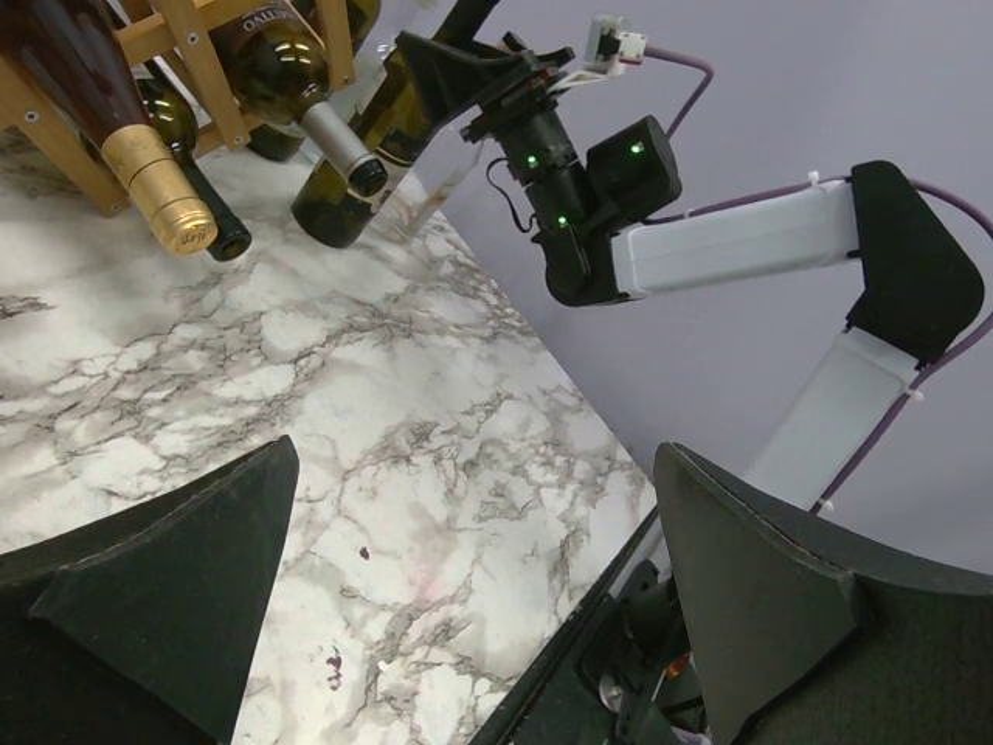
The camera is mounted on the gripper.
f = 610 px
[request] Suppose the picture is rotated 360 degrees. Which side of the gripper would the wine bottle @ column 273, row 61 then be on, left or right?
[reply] Left
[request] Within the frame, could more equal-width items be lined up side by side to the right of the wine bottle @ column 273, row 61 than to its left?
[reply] Yes
